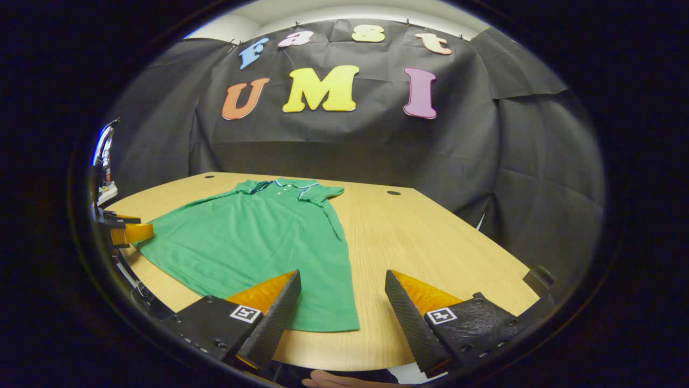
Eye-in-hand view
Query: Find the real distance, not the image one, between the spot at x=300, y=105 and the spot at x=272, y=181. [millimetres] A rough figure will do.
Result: 429 mm.
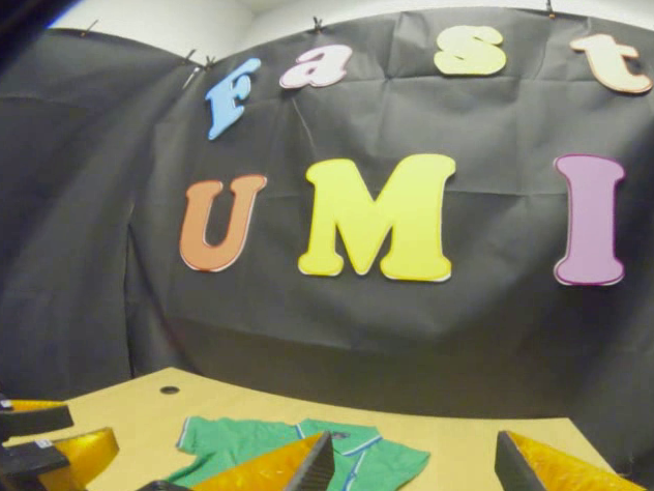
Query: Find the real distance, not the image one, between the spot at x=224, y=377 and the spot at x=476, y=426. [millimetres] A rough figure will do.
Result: 680 mm.
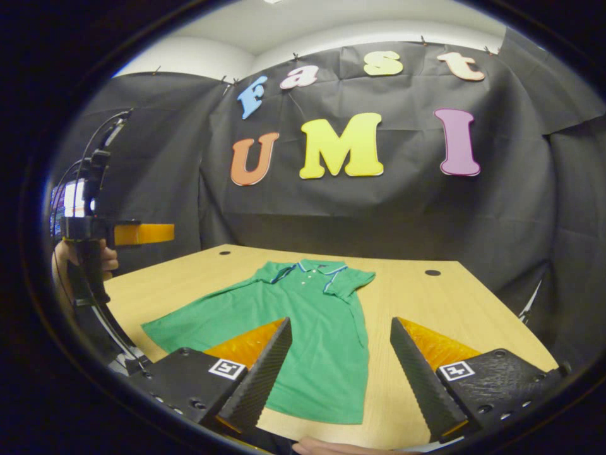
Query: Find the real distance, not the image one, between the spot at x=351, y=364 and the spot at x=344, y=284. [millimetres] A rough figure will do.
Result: 282 mm.
